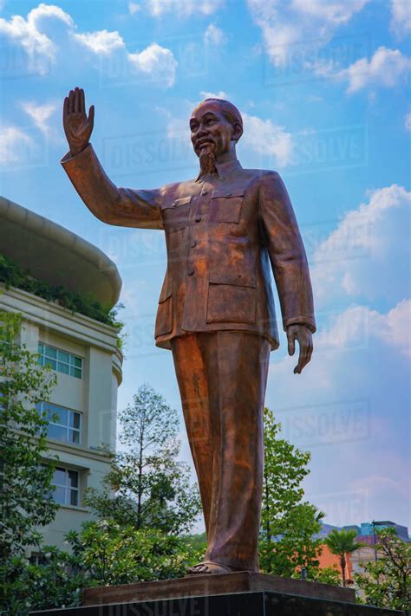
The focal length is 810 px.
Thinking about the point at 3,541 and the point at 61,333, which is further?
the point at 61,333

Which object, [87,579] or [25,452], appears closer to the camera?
[87,579]

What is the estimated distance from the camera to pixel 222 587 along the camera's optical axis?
3783mm

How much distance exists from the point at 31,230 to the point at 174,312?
81.2ft

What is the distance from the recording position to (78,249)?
30406mm

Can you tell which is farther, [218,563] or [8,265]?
[8,265]

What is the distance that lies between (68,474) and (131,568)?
1698 centimetres

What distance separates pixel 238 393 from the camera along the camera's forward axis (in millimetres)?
4418

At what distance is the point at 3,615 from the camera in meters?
12.0

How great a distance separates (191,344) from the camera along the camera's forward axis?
4656 millimetres

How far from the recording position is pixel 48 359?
29641 millimetres

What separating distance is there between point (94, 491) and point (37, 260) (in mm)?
10049

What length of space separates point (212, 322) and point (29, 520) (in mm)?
11442

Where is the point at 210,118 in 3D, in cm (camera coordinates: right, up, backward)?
(3, 118, -503)

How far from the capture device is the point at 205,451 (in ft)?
14.9

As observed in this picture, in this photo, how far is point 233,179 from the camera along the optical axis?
4996 mm

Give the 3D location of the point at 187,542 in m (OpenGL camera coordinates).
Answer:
(-0.38, -5.02, -17.23)

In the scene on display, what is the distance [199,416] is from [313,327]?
2.68 feet

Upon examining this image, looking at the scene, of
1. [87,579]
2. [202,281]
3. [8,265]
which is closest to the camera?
[202,281]

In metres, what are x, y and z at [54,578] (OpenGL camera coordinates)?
(-2.27, -4.07, -12.12)

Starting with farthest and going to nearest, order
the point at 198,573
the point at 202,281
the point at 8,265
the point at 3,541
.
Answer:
the point at 8,265, the point at 3,541, the point at 202,281, the point at 198,573

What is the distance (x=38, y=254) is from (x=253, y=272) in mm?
26103

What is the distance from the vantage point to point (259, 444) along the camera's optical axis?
4414 millimetres
